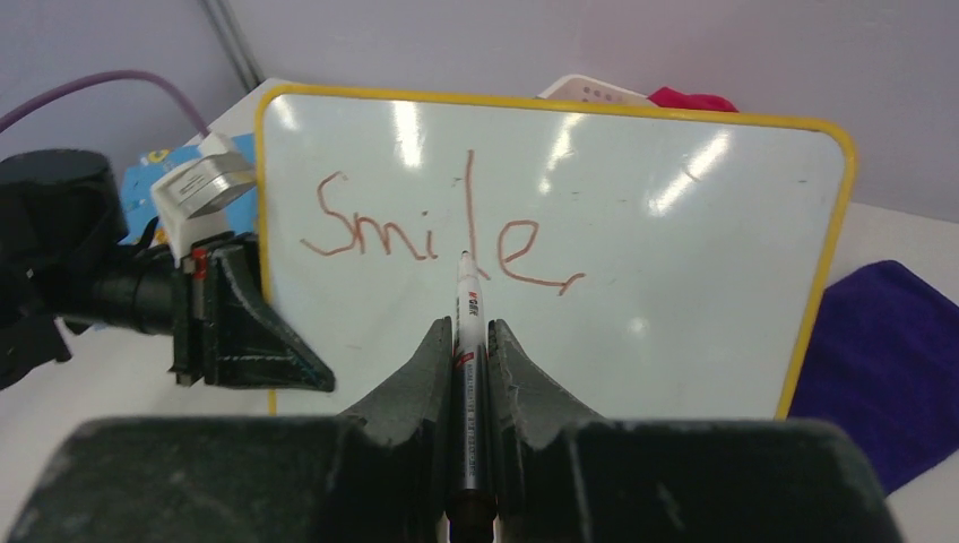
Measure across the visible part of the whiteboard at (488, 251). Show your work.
Physical span ≈ 35.0 cm
Edge pixels: (261, 249), (830, 255)
Span in the image = √((830 - 261)² + (255 - 249)²) = 569 px
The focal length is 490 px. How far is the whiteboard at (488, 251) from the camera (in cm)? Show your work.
Depth = focal length · physical span / span in the image = 490 · 35.0 / 569 = 30.1 cm
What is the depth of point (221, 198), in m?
0.302
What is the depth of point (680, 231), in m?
0.276
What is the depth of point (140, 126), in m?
0.714
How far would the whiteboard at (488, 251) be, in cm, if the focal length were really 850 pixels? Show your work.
Depth = focal length · physical span / span in the image = 850 · 35.0 / 569 = 52.3 cm
